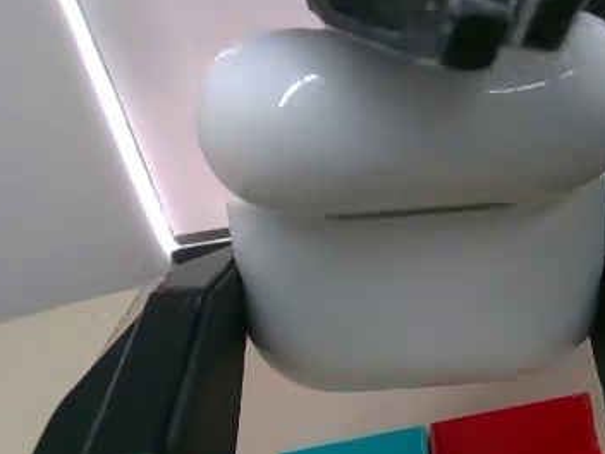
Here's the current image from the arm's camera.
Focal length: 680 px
[INFO] depth to the white case near 421,231: 8.2 centimeters
[INFO] distance camera to the surface at 576,289: 8.4 centimeters
[INFO] the surface at 138,413 to the white case near 421,231 dist: 3.9 centimeters
[INFO] the surface at 538,313 camera range: 8.6 centimeters
[INFO] the surface at 124,152 z-depth: 96.2 centimeters
[INFO] the surface at 246,269 depth: 8.9 centimeters
